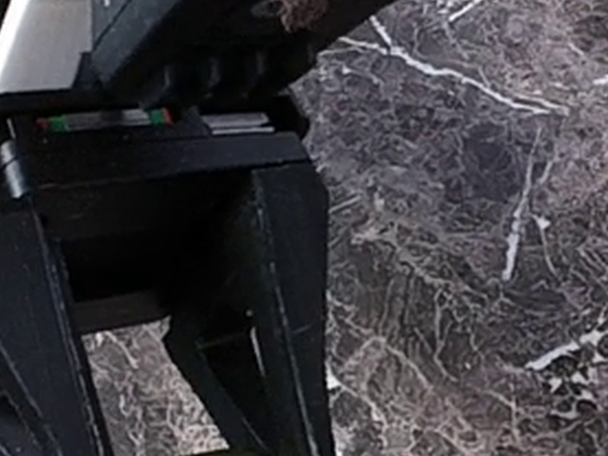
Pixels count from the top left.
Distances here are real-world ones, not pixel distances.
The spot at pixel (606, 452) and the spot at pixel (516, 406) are 5 cm apart.
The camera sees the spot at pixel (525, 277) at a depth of 37 cm.
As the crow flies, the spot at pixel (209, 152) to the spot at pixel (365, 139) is 33 cm.
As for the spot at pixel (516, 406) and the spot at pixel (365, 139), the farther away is the spot at pixel (365, 139).
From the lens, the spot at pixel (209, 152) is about 16 cm away.
